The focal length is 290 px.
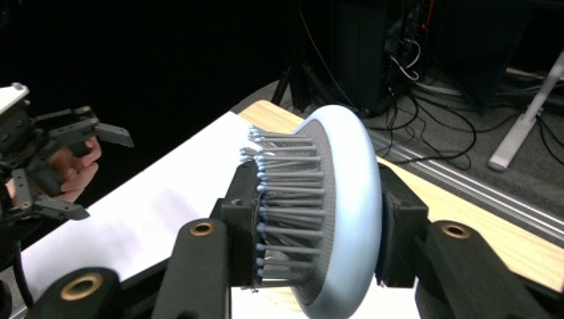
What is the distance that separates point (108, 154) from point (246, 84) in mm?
787

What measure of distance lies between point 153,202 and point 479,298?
23.32 inches

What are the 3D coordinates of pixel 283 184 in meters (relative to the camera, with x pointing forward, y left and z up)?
(0.086, -0.001, -0.007)

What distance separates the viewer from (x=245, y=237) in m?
0.074

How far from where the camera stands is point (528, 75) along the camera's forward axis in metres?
1.582

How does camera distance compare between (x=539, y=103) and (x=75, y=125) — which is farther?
(x=539, y=103)

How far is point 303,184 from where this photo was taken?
3.37 inches

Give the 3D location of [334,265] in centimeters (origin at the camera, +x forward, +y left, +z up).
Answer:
(7.5, -1.4, -2.7)

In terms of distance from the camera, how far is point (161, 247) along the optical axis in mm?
493

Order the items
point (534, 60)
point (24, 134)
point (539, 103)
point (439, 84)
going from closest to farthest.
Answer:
point (24, 134), point (539, 103), point (534, 60), point (439, 84)

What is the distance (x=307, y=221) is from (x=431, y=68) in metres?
1.992

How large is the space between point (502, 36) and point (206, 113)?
134.8 centimetres

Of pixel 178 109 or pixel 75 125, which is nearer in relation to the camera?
pixel 75 125

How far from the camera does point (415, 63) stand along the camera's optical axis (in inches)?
61.76

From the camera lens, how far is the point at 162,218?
535 millimetres

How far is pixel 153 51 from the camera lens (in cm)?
119.5

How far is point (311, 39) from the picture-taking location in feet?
4.790

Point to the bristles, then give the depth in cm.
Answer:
[282,200], 8.5 cm
